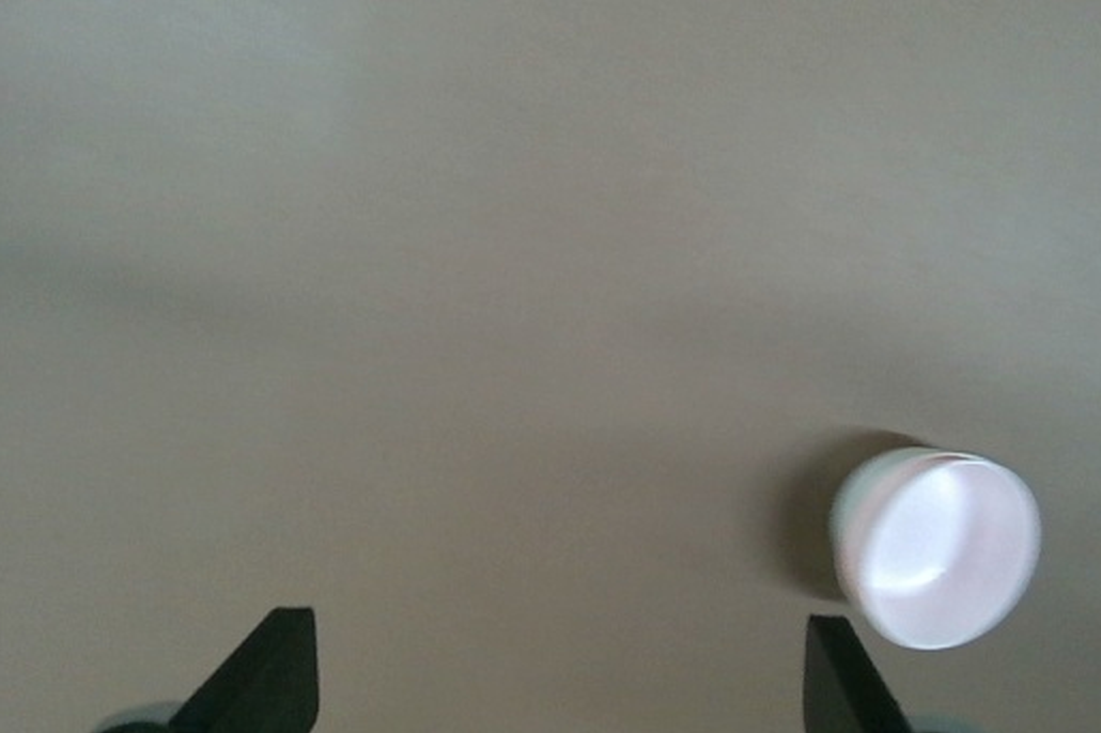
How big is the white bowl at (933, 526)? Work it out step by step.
True size: about 12.3 cm
Edge pixels: (834, 548), (1037, 548)
Size in pixels = 1037 - 834 = 203 px
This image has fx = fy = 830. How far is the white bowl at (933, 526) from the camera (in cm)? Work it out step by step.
Depth = focal length * true size / size in pixels = 830 * 12.3 / 203 = 50.3 cm
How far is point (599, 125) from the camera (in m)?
0.474
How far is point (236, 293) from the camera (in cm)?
47.2
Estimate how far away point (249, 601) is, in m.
0.506
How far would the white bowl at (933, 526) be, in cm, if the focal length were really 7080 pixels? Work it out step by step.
Depth = focal length * true size / size in pixels = 7080 * 12.3 / 203 = 429.0 cm
